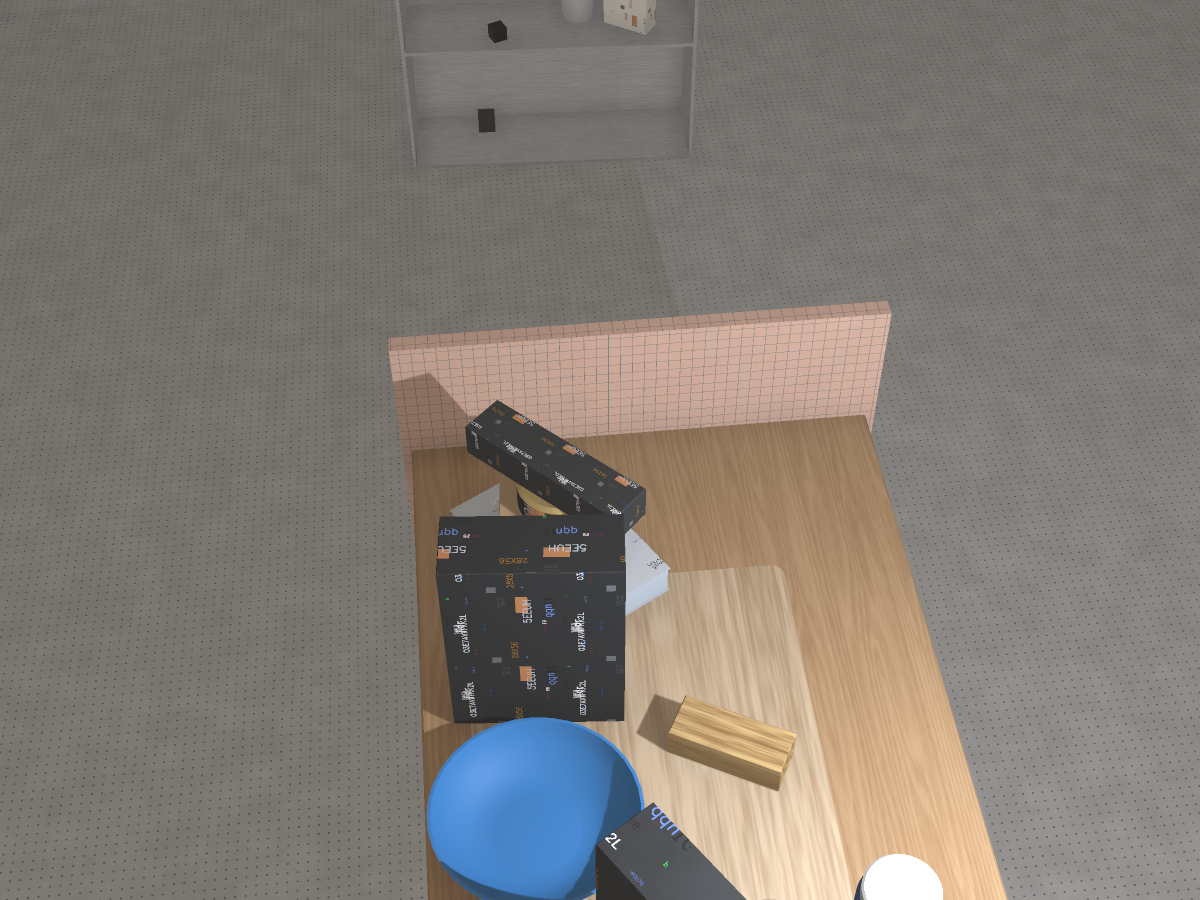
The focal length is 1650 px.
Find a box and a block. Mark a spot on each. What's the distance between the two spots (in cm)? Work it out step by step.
Box: at (552, 466), depth ≈ 156.9 cm
Block: at (731, 743), depth ≈ 150.7 cm
Difference in the image plane ≈ 30.2 cm
Depth difference = 156.9 − 150.7 = 6.2 cm
Total distance = √(difference in the image plane² + depth difference²) = √(30.2² + 6.2²) = 30.8 cm
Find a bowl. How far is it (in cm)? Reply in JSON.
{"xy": [530, 809], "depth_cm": 149.7}
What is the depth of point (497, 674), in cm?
150.4
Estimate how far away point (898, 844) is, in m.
1.48
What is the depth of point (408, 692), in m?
2.48
